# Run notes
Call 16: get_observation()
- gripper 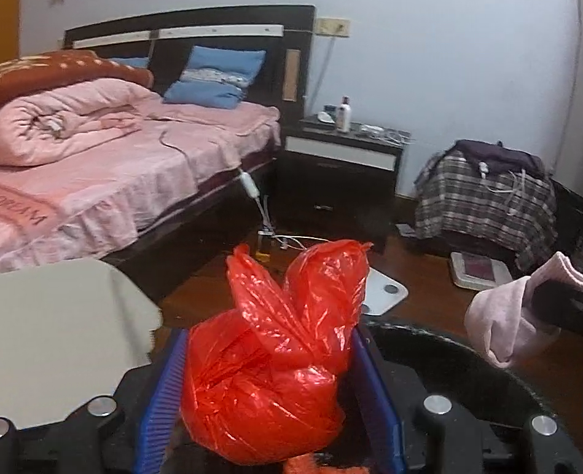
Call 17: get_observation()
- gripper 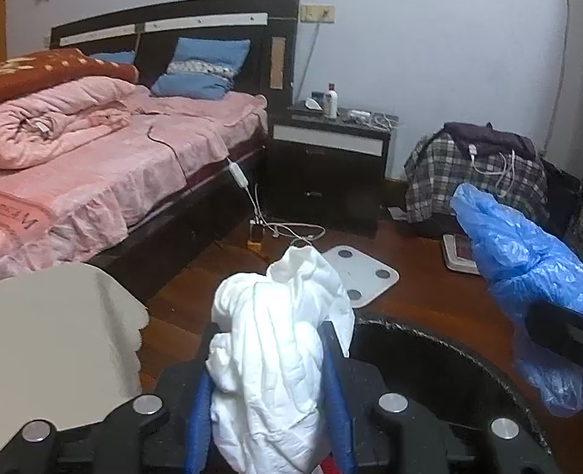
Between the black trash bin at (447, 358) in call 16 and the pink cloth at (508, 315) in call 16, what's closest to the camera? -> The pink cloth is nearer.
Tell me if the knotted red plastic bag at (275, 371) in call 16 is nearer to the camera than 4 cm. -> no
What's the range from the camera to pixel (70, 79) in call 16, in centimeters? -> Its depth is about 100.9 cm.
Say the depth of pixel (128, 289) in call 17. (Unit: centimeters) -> Somewhere near 104.0 cm.
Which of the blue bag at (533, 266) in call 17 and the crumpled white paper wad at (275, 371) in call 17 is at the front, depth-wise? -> I'd say the crumpled white paper wad.
